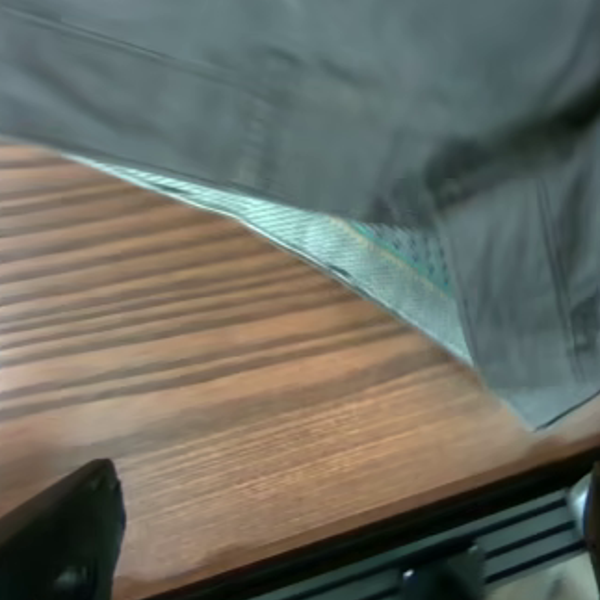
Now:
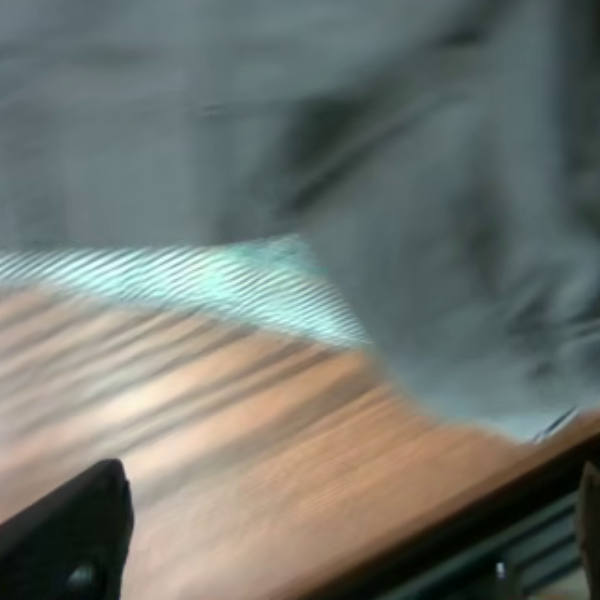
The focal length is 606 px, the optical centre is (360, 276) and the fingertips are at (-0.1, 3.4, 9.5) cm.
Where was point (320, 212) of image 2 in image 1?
[453, 214]
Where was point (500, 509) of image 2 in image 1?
[480, 503]
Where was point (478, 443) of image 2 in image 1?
[477, 439]
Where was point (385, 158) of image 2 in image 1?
[502, 189]
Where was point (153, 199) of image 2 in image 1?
[337, 179]
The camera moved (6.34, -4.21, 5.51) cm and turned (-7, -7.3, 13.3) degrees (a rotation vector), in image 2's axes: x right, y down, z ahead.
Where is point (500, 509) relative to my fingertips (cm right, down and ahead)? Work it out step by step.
Match in image 1: (480, 503)
Lens distortion: small
With the camera's turn undone = (480, 503) rotated by (7, 7.3, -13.3) degrees = (598, 387)
Shift in y = 387 - 509 = -122 px
Pixels from centre = 387 - 276 = 111 px
Depth = (focal length * move down - pixels from centre * move ahead) / shift = (606 * (-4.21) - 111 * 5.51) / (-122) = (-2551.26 - 611.61) / (-122) = -3162.87 / (-122) = 25.9 cm
Right of the camera = (x - centre x) * depth / focal length = (500 - 360) * 25.9 / 606 = 6.0 cm
Down from the camera = (y - centre y) * depth / focal length = (509 - 276) * 25.9 / 606 = 10.0 cm
Offset = (right, down, depth) - fingertips = (6.0, 10.0, 25.9) - (-0.1, 3.4, 9.5) = (6.1, 6.6, 16.4) cm
Between the fingers? no
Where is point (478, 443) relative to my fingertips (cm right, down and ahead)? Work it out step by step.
Match in image 1: (477, 439)
Lens distortion: small
With the camera's turn undone = (477, 439) rotated by (7, 7.3, -13.3) degrees = (582, 326)
Shift in y = 326 - 443 = -117 px
Pixels from centre = 326 - 276 = 50 px
Depth = (focal length * move down - pixels from centre * move ahead) / shift = (606 * (-4.21) - 50 * 5.51) / (-117) = (-2551.26 - 275.5) / (-117) = -2826.76 / (-117) = 24.2 cm
Right of the camera = (x - centre x) * depth / focal length = (478 - 360) * 24.2 / 606 = 4.7 cm
Down from the camera = (y - centre y) * depth / focal length = (443 - 276) * 24.2 / 606 = 6.7 cm
Offset = (right, down, depth) - fingertips = (4.7, 6.7, 24.2) - (-0.1, 3.4, 9.5) = (4.8, 3.3, 14.7) cm
Between the fingers? no
